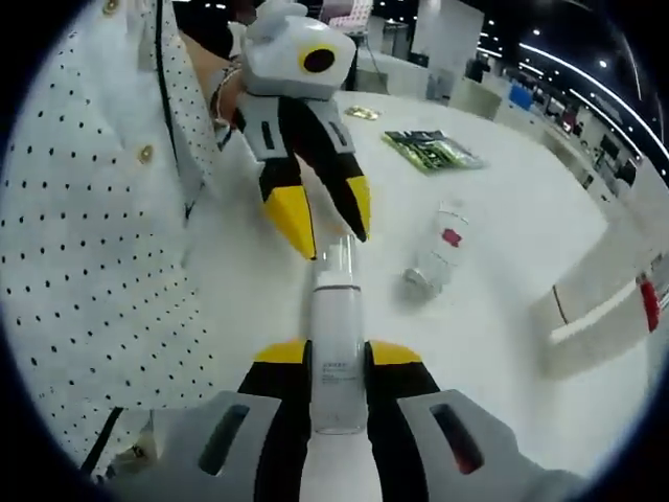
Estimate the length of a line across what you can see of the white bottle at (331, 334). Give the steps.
Real size ≈ 2.8 cm
Opposite edges: (309, 335), (362, 334)
Size in pixels = √((362 − 309)² + (335 − 334)²) = 53 px
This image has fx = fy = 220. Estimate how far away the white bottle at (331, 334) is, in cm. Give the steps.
Distance from the camera = focal length × real size ÷ size in pixels = 220 × 2.8 ÷ 53 = 11.6 cm
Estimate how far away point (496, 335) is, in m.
0.14
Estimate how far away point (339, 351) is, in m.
0.10
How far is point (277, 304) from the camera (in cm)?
15.0
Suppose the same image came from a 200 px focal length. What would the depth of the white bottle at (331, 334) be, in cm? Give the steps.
Distance from the camera = focal length × real size ÷ size in pixels = 200 × 2.8 ÷ 53 = 10.6 cm
